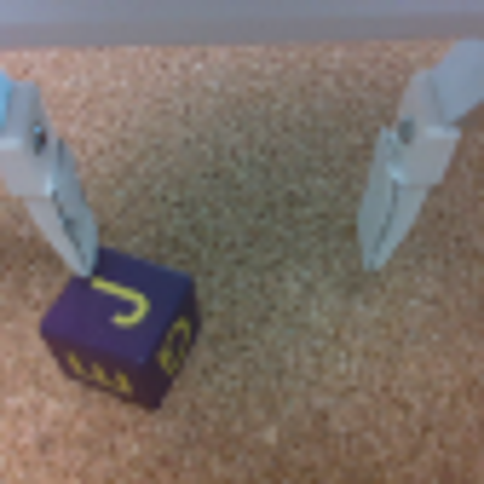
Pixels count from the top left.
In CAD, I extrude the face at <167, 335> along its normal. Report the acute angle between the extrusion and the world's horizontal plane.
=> 2 degrees
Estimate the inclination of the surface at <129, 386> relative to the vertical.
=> 2 degrees
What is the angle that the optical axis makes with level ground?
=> 54 degrees
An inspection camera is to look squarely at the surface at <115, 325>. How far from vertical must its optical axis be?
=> 2 degrees
